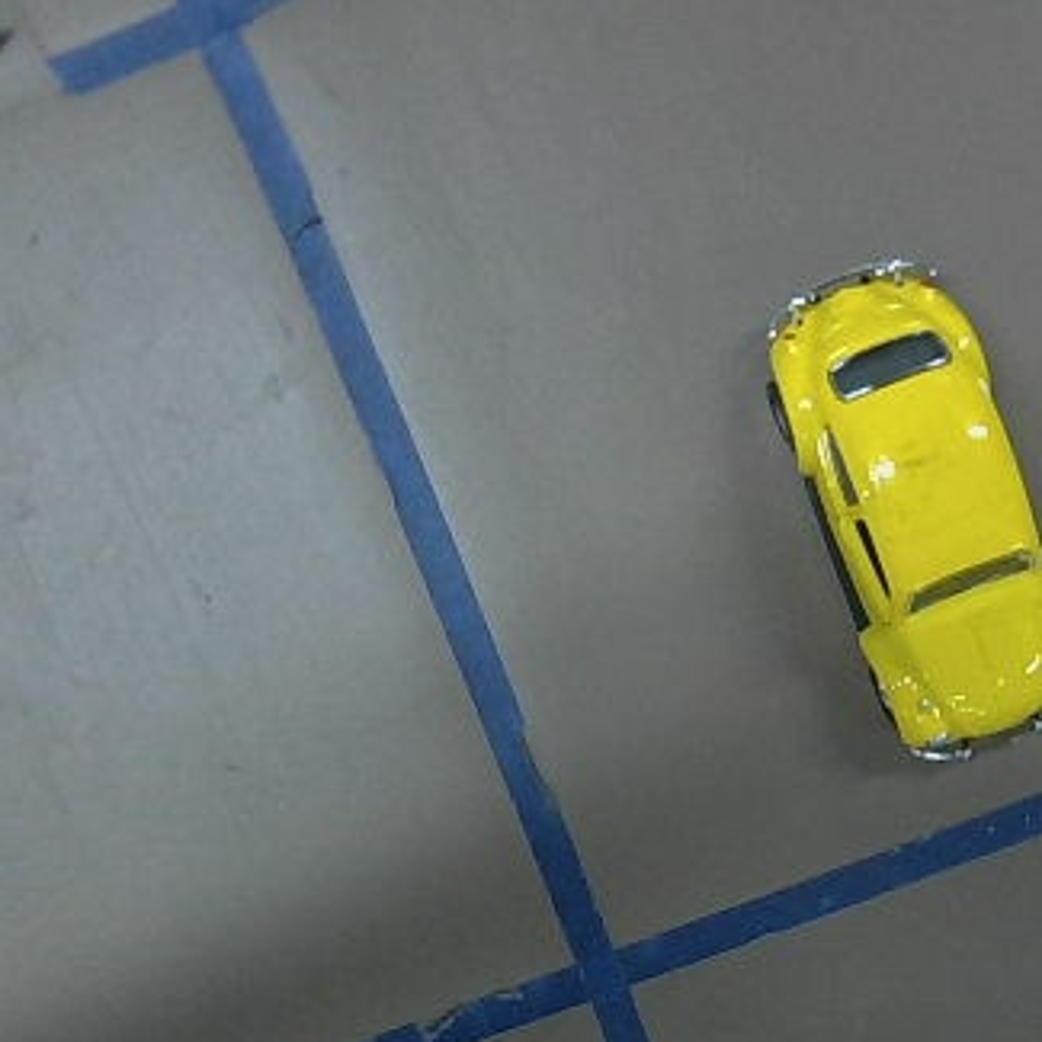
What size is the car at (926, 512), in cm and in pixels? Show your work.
Physical span ≈ 11.2 cm
Edges: (838, 276), (1010, 736)
Apparent span = sqrt((1010 - 838)^2 + (736 - 276)^2) = 491 px
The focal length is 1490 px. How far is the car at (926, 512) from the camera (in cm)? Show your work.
Depth = focal length * physical span / apparent span = 1490 * 11.2 / 491 = 34.0 cm
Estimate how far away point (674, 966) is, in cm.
36.3
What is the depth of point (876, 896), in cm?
36.2
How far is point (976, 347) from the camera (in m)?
0.33
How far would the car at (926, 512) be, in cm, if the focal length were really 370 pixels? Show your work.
Depth = focal length * physical span / apparent span = 370 * 11.2 / 491 = 8.4 cm
